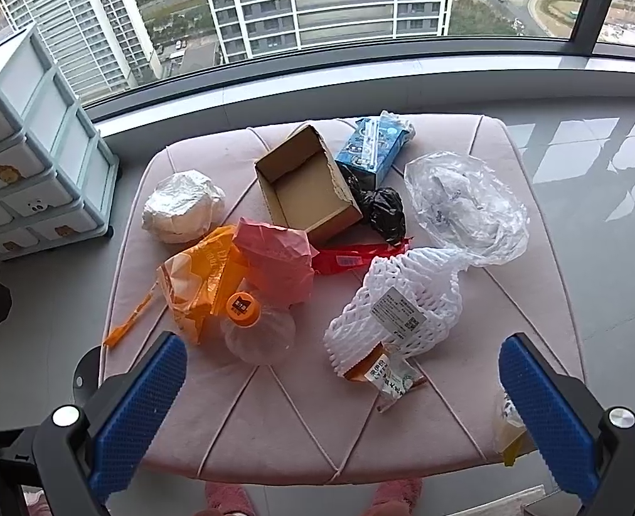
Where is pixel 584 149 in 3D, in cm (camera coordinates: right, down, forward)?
(115.2, -45.5, 133.3)

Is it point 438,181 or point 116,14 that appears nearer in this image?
point 438,181

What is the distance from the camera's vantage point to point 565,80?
1367 millimetres

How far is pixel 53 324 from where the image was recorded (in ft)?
3.917

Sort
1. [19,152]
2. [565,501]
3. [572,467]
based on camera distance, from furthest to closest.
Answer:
[19,152], [565,501], [572,467]

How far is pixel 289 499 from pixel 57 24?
1.988m

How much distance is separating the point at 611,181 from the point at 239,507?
177.0cm

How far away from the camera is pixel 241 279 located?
42.6cm

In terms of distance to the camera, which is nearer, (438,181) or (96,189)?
(438,181)

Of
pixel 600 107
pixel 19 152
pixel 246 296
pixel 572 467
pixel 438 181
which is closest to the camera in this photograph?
pixel 572 467

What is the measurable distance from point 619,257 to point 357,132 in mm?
1195

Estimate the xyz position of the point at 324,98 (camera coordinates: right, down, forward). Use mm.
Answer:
(23, -600, 1378)

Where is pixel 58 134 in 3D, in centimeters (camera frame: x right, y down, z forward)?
(-87.5, -39.1, 103.5)

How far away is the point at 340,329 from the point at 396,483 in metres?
0.698

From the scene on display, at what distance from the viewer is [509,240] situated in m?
0.422

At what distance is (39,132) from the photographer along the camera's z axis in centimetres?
91.9

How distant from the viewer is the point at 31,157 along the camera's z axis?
2.960ft

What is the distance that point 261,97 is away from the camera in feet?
4.382

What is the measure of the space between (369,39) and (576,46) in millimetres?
1046

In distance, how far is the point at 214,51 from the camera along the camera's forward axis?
4.749ft

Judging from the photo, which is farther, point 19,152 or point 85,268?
point 85,268

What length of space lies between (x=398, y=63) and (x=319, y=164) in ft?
3.565

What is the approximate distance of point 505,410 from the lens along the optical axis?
351mm
